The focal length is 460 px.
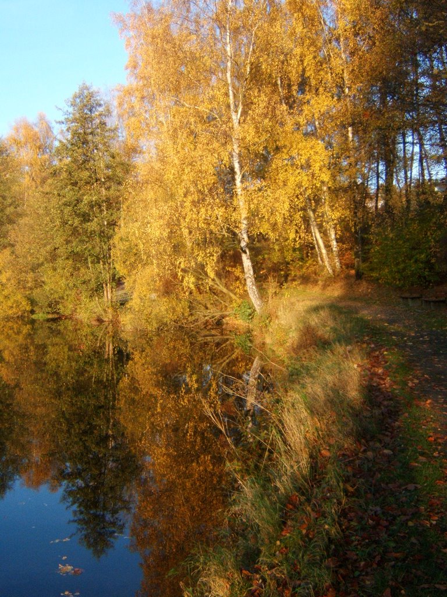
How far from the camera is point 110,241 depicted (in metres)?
25.4

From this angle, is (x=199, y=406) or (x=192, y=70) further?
(x=192, y=70)

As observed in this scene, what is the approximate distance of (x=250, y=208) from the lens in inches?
579

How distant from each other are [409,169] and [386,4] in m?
6.18

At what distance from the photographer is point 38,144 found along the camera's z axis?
4744 centimetres

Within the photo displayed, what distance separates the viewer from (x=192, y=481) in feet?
24.4

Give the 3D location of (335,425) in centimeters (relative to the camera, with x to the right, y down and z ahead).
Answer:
(158, 179, 651)

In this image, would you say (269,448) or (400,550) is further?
(269,448)

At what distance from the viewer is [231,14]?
14969 mm

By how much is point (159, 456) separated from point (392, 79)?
13003 millimetres

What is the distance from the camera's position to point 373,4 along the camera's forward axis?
16859 mm

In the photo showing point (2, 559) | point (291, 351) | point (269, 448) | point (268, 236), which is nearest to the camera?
point (2, 559)

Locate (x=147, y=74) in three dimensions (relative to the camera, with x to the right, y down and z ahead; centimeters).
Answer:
(-317, -930, 1919)

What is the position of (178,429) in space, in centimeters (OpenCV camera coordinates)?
(-95, 276, 968)

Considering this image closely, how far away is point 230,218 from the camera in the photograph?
1502cm

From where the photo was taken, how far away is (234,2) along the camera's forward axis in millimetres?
15172

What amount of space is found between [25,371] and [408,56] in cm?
1586

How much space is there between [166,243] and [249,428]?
8.75 m

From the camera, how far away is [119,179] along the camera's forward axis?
2494 cm

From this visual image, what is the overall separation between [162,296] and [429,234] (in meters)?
10.9

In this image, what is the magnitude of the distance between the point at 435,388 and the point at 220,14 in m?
13.5

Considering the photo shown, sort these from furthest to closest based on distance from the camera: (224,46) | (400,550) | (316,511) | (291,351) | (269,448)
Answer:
(224,46) > (291,351) > (269,448) > (316,511) > (400,550)

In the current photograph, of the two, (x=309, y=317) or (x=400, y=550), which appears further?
(x=309, y=317)
